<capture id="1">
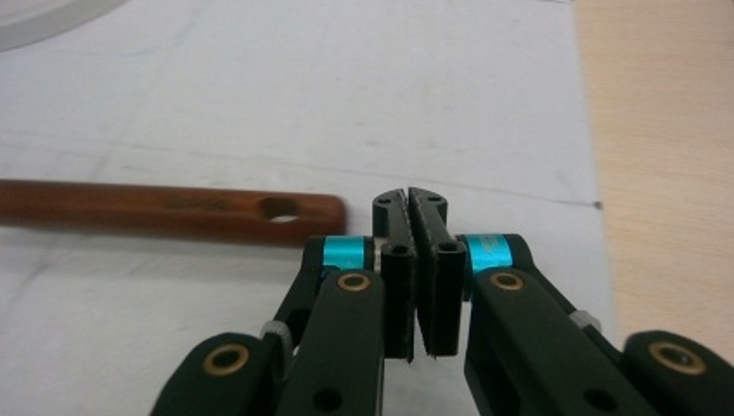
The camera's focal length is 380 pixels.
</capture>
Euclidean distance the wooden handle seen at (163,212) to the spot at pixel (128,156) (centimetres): 5.0
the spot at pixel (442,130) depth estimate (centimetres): 15.8
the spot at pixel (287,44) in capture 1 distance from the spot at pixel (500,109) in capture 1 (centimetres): 10.8
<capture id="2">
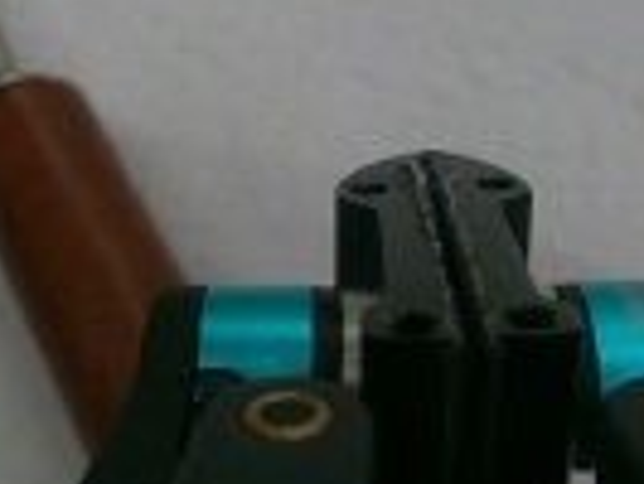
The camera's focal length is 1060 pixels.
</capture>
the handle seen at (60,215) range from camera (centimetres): 11.8
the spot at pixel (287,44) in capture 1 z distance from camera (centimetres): 18.7
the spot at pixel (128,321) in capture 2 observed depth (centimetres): 11.0
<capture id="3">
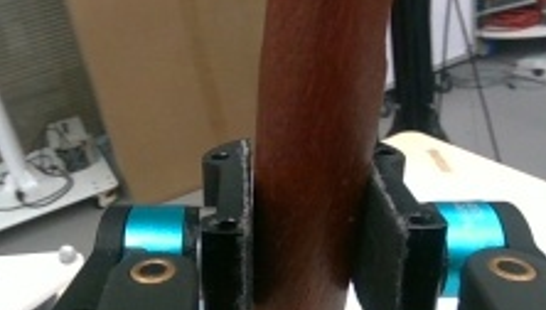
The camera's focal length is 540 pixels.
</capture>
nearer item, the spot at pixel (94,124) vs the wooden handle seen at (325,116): wooden handle seen at (325,116)
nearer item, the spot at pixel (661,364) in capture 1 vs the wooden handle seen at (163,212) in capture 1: spot at pixel (661,364) in capture 1
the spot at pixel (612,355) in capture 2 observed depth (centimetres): 7.7
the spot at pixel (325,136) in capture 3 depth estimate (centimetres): 8.4
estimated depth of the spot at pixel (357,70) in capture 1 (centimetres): 17.7
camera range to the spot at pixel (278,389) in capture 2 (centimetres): 7.0
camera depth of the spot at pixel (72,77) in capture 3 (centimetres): 241.5
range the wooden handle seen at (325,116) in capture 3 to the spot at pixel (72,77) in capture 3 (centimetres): 253.6
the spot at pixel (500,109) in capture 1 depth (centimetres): 16.2
